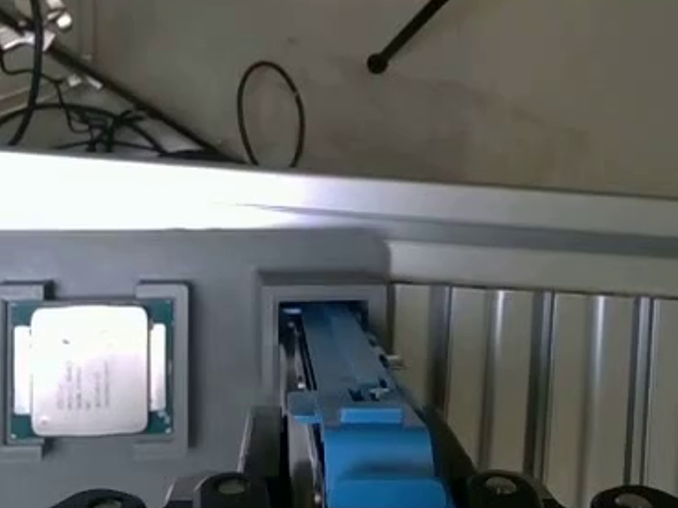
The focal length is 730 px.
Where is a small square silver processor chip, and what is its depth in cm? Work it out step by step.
Location: (87, 356)
Edge pixels: (84, 307), (90, 436)
Span in pixels = sqrt((90 - 84)^2 + (436 - 307)^2) = 129 px
True span ≈ 4.2 cm
Distance from the camera = focal length * true span / span in pixels = 730 * 4.2 / 129 = 23.8 cm
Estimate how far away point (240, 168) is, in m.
0.264
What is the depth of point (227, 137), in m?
1.081
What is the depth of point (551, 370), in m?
0.273
